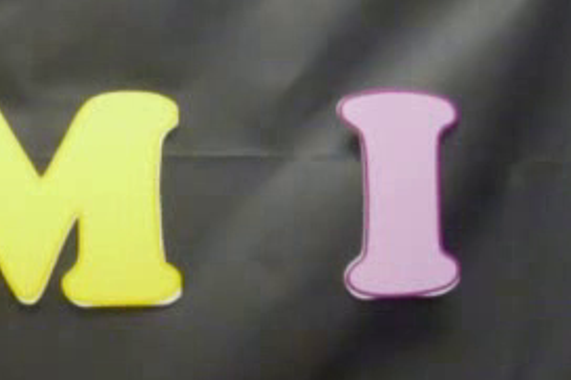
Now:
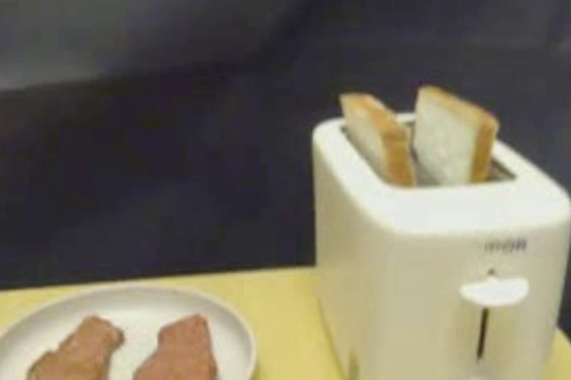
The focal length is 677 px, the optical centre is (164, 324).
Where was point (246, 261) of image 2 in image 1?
out of view
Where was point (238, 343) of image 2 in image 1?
out of view
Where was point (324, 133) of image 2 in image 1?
out of view
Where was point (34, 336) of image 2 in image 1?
out of view
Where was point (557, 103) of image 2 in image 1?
out of view
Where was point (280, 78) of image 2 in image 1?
out of view
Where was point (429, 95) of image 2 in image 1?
out of view
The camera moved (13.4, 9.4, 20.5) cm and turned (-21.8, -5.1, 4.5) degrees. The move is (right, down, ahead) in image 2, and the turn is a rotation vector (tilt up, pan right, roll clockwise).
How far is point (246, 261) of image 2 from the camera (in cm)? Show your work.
In image 1: out of view, so can't triangulate
Estimated depth ≈ 73.5 cm
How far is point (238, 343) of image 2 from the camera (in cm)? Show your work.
In image 1: out of view, so can't triangulate
Estimated depth ≈ 47.2 cm
